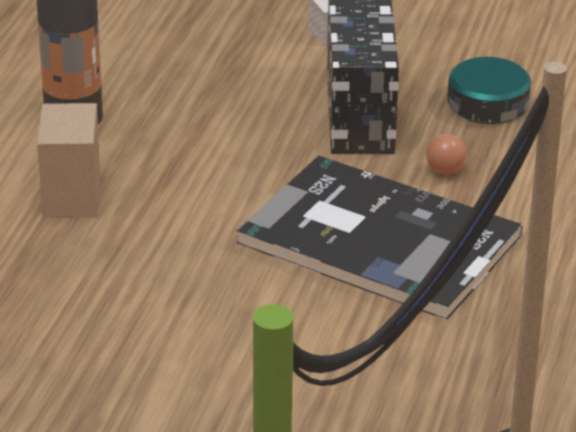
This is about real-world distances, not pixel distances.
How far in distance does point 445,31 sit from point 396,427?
668 millimetres

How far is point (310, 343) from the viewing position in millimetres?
1818

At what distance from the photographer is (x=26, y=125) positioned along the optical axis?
2.105m

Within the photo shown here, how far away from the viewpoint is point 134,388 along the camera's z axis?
5.790 feet

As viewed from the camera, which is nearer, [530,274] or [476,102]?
[530,274]

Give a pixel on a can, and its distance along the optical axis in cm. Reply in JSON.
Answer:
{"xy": [489, 90], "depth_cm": 210.3}

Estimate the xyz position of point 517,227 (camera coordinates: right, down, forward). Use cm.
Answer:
(21.6, 1.1, 194.1)

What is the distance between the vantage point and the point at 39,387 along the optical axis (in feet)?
5.789

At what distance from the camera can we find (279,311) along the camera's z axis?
145.8 cm

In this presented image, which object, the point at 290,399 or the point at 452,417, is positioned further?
the point at 452,417

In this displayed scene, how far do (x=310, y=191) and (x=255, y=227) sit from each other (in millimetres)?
80

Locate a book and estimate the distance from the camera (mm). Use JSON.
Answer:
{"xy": [373, 233], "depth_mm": 1930}

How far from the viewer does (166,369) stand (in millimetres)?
1786

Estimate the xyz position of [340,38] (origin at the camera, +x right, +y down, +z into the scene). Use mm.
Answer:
(52, -177, 2053)

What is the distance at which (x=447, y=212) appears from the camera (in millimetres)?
1959

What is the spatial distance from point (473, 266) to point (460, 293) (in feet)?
0.142

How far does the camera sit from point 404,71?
2.200 meters

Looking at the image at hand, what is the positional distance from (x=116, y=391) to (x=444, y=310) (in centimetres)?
30.4
